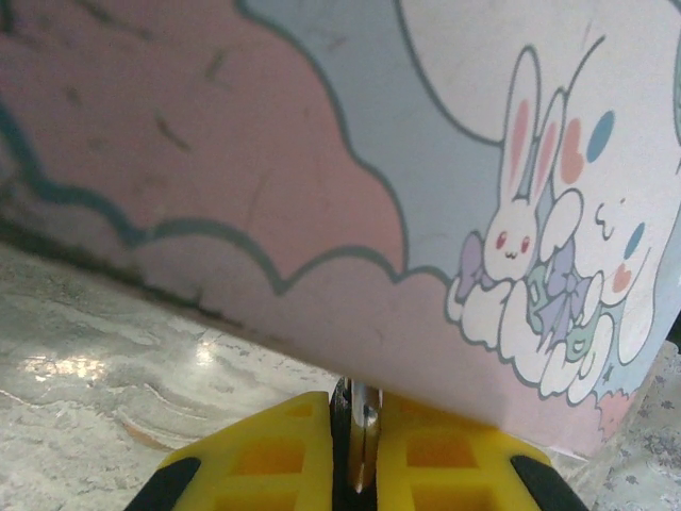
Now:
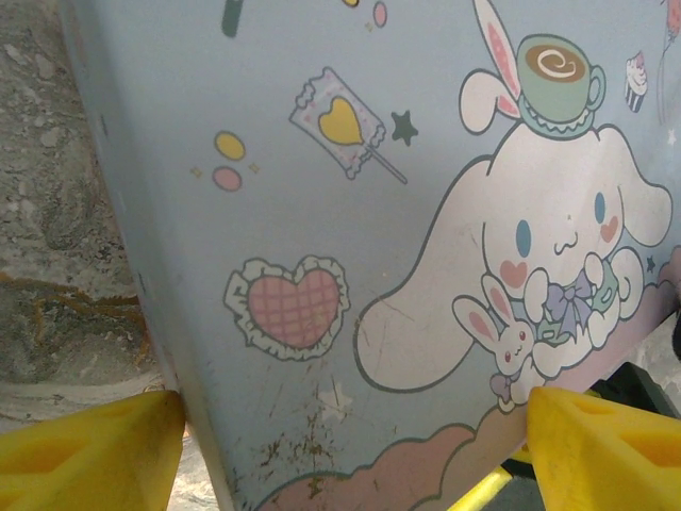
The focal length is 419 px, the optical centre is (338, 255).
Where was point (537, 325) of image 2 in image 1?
moved
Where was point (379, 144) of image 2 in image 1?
out of view
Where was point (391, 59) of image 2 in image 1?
out of view
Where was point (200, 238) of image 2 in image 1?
out of view
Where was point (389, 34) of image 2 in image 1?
out of view
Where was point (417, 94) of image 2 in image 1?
out of view
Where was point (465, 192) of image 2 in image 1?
out of view
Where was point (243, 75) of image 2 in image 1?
out of view
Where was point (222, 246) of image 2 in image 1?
out of view
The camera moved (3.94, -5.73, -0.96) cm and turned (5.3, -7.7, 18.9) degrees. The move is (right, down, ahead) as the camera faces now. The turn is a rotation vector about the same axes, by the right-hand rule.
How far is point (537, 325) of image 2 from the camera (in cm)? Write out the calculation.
Match in image 1: it moved, so can't triangulate
Depth: about 10.4 cm
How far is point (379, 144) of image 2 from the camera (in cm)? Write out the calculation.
Match in image 1: out of view, so can't triangulate
Depth: about 8.6 cm
